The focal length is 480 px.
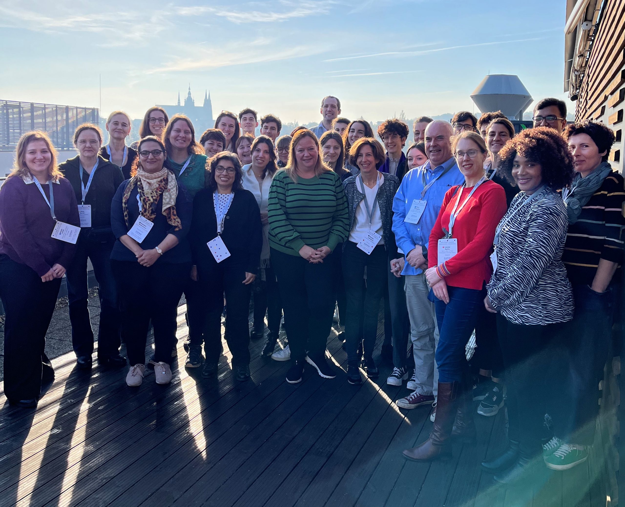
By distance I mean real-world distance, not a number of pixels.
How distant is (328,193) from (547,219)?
5.11ft

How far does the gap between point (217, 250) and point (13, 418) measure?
63.8 inches

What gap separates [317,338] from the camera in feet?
11.7

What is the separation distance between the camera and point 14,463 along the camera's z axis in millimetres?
2514

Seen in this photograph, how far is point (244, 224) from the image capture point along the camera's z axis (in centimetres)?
345

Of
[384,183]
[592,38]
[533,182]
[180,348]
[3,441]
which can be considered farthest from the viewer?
[592,38]

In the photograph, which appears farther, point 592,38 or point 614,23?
point 592,38

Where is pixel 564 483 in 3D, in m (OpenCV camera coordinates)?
(1.22, 1.12, 2.33)

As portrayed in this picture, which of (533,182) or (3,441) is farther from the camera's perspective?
(3,441)

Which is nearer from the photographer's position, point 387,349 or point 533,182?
point 533,182

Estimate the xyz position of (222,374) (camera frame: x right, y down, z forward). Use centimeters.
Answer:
(-69, 93, 367)

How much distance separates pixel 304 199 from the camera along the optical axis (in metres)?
3.30

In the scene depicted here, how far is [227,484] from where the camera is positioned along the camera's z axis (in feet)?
7.79

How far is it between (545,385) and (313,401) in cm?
149

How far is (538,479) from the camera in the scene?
2354mm

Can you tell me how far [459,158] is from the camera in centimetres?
256

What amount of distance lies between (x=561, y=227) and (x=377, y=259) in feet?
4.74

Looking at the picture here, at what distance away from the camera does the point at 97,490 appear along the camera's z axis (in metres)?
2.32

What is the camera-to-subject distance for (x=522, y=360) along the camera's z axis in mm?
2346

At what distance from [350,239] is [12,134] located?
54161 mm

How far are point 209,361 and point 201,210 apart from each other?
1142 millimetres

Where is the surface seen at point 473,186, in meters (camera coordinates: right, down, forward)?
(0.87, -0.36, 2.57)

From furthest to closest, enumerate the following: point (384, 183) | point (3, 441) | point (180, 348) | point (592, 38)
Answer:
point (592, 38)
point (180, 348)
point (384, 183)
point (3, 441)
